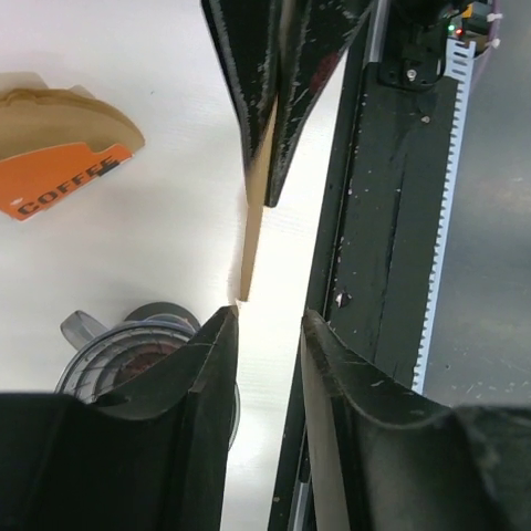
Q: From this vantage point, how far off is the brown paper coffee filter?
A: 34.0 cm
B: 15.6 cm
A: A
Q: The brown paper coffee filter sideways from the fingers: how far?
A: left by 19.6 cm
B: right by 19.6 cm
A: A
